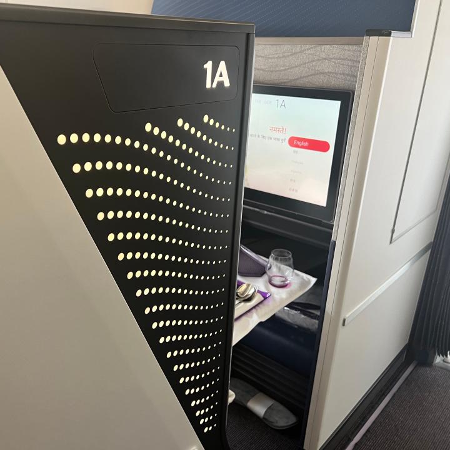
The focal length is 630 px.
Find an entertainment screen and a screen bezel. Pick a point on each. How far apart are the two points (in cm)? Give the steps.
Entertainment screen: pixel (295, 148), depth ≈ 170.5 cm
Screen bezel: pixel (336, 162), depth ≈ 162.0 cm
Offset in the image plane ≈ 9.9 cm
Depth offset = 170.5 − 162.0 = 8.5 cm
Straight-line distance = √(offset in the image plane² + depth offset²) = √(9.9² + 8.5²) = 13.0 cm
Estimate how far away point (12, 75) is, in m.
0.763
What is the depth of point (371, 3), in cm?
158.2
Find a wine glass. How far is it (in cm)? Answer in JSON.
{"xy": [280, 268], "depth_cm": 163.1}
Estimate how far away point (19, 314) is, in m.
0.812
